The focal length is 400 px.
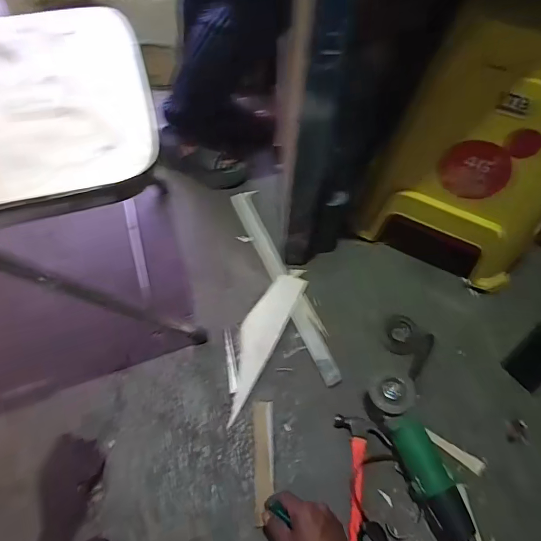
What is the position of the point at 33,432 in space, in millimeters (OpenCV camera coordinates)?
(-407, 279, 682)

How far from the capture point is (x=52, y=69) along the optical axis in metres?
0.51

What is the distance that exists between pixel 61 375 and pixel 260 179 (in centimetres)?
61.4

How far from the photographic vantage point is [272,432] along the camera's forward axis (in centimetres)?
69.6

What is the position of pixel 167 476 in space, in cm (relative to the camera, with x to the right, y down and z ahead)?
(-17.2, 34.5, 66.4)

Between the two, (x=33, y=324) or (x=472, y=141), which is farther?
(x=33, y=324)

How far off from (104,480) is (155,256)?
1.424ft

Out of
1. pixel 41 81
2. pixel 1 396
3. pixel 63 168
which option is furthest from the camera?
pixel 1 396

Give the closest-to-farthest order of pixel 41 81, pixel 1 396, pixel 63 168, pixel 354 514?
pixel 63 168, pixel 41 81, pixel 354 514, pixel 1 396

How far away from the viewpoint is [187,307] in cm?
81.0

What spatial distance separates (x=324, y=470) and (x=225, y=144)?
733 millimetres

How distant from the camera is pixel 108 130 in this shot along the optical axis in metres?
0.47

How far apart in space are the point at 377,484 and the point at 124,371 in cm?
48.9

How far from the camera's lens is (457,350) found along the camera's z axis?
0.81m

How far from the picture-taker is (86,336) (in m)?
0.75

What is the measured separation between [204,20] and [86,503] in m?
0.83

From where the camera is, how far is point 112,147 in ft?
1.51

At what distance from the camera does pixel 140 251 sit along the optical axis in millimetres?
717

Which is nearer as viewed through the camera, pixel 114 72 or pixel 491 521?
pixel 114 72

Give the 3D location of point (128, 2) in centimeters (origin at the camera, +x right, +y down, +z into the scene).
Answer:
(-42.1, -79.4, 117.8)

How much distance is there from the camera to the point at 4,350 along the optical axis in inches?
28.78

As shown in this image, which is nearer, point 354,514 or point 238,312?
point 354,514

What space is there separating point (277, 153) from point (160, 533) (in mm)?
821
